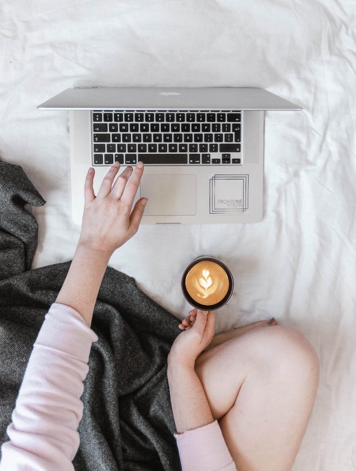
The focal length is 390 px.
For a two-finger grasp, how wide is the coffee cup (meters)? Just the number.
0.089
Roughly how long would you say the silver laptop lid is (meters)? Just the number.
0.390
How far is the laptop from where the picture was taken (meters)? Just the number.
0.638
